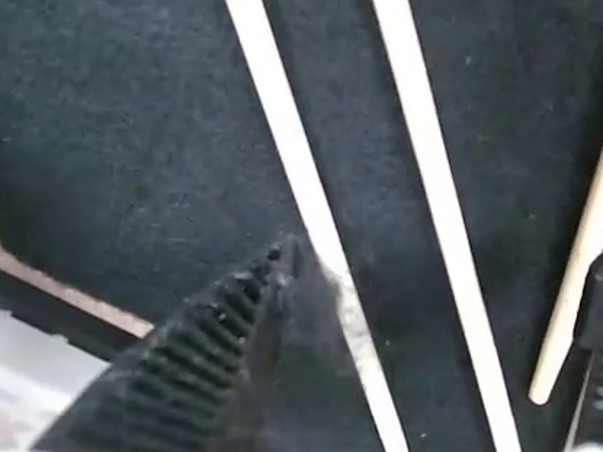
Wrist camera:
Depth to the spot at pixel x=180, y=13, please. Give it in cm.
Approx. 12.0 cm.
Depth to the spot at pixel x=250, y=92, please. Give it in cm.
Approx. 12.7 cm.
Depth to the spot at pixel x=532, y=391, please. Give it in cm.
Approx. 15.8 cm.
